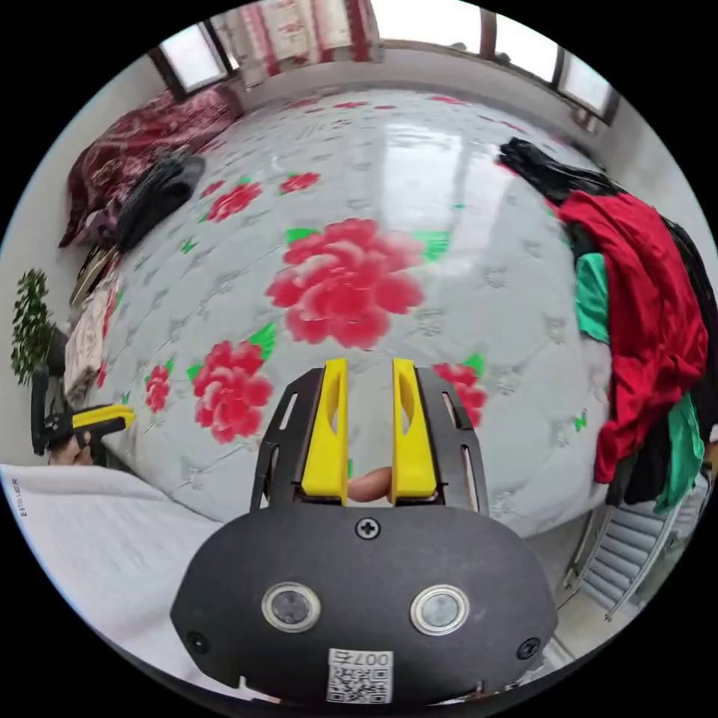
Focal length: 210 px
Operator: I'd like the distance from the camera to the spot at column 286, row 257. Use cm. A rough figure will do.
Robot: about 24 centimetres
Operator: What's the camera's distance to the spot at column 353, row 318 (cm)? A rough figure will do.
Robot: about 21 centimetres
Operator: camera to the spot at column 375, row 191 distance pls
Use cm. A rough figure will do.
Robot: about 26 centimetres
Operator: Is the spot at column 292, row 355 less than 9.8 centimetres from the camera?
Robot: no
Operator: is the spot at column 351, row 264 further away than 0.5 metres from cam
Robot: no
